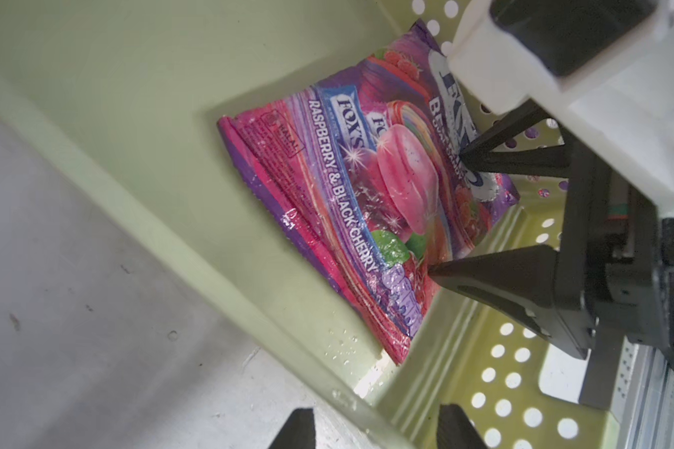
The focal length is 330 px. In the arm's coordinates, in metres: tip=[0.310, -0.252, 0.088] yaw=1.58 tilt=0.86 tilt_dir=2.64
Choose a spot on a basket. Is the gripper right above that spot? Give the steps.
Basket: pixel (126, 22)
Where the gripper would land: (281, 372)
Gap right in the image: about -0.079 m
Gap up in the image: about 0.138 m
Image right, in the arm's axes = (cos(yaw), sin(yaw)) = (cos(1.58), sin(1.58)) = (-0.009, 1.000)
Image up, in the arm's axes = (-sin(yaw), cos(yaw)) = (-1.000, -0.009)
Move = gap right * image right + gap up * image up = -0.079 * (-0.009, 1.000) + 0.138 * (-1.000, -0.009) = (-0.137, -0.080) m
New position = tip + move = (0.310, -0.252) + (-0.137, -0.080) = (0.173, -0.332) m
Distance to move = sqrt((-0.137)^2 + (-0.080)^2) = 0.159 m
Lined up (within 0.02 m)? 0.159 >= 0.02, so no
